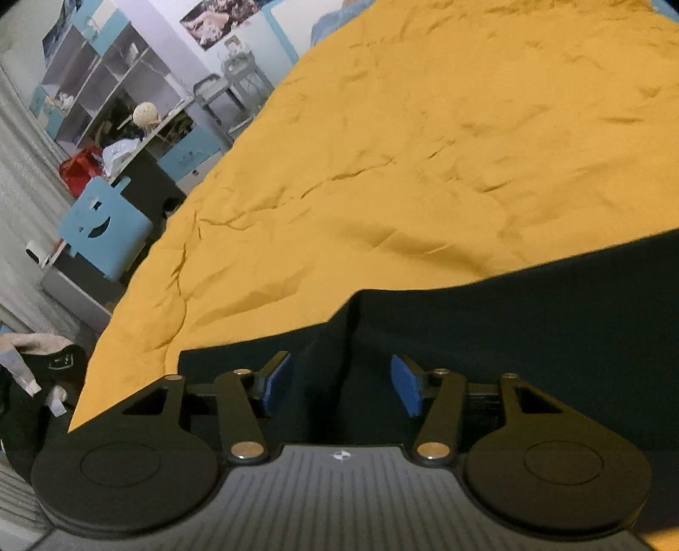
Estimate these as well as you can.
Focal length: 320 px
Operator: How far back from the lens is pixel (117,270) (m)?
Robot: ~1.226 m
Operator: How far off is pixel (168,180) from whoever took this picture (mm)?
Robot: ~1674 mm
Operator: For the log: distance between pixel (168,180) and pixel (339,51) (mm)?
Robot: ~1410 mm
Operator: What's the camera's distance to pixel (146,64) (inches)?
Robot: ~45.9 in
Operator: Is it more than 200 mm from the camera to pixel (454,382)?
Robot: no
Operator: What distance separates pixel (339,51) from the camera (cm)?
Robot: ~73.6 cm
